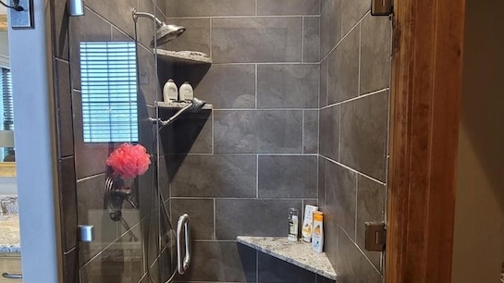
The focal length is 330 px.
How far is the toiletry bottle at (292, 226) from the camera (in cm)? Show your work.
Opposite edges: (293, 208), (292, 241)
Actual size ≈ 23.5 cm
Size in the image = √((293 − 292)² + (241 − 208)²) = 33 px
Distance from the camera = focal length × actual size ÷ size in the image = 330 × 23.5 ÷ 33 = 235.0 cm
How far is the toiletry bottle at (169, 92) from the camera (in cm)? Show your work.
Opposite edges: (169, 79), (171, 103)
Actual size ≈ 15.6 cm
Size in the image = √((171 − 169)² + (103 − 79)²) = 24 px
Distance from the camera = focal length × actual size ÷ size in the image = 330 × 15.6 ÷ 24 = 214.5 cm
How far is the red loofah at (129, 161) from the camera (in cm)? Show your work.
Opposite edges: (106, 161), (151, 161)
Actual size ≈ 20.1 cm
Size in the image = 151 − 106 = 45 px
Distance from the camera = focal length × actual size ÷ size in the image = 330 × 20.1 ÷ 45 = 147.4 cm
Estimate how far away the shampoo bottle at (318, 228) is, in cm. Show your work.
Opposite edges: (317, 209), (317, 253)
Actual size ≈ 27.9 cm
Size in the image = 253 − 209 = 44 px
Distance from the camera = focal length × actual size ÷ size in the image = 330 × 27.9 ÷ 44 = 209.2 cm
